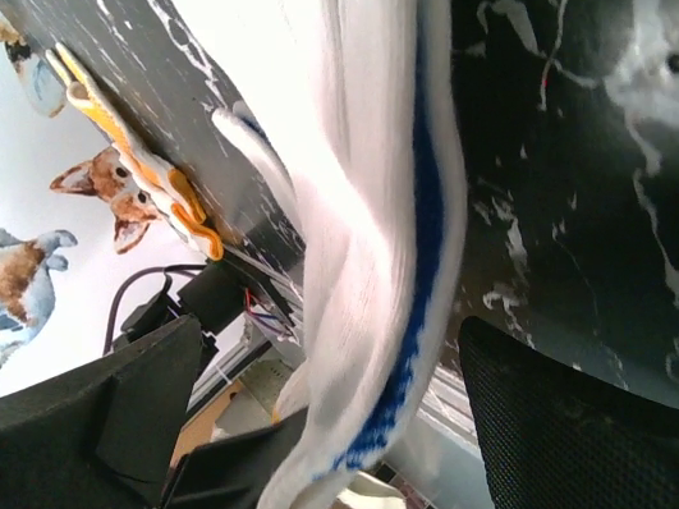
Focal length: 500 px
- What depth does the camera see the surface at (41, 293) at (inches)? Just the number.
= 28.7
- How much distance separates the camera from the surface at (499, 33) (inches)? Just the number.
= 3.4
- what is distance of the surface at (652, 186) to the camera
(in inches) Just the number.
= 3.3
